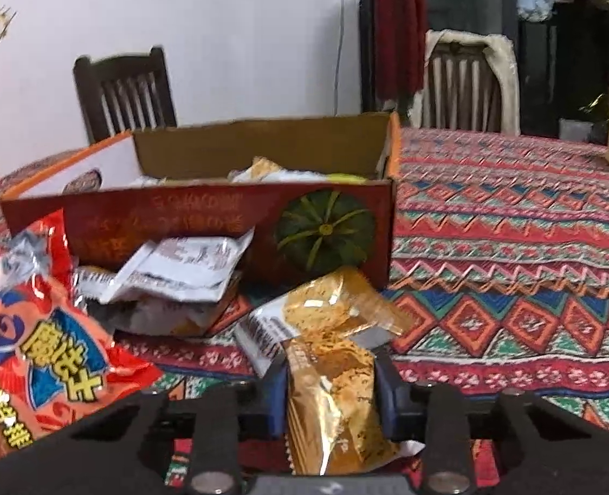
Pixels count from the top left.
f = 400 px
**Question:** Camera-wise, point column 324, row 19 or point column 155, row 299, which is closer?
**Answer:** point column 155, row 299

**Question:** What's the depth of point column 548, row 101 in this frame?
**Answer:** 2.79 meters

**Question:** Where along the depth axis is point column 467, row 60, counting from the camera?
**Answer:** 1.40 meters

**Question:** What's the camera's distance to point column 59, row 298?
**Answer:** 0.17 meters

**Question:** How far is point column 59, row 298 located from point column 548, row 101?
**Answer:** 3.63 meters

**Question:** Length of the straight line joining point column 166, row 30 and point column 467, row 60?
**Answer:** 1.15 meters

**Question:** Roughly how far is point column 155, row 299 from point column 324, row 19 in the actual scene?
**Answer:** 1.89 meters

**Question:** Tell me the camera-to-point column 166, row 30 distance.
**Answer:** 1.23 meters

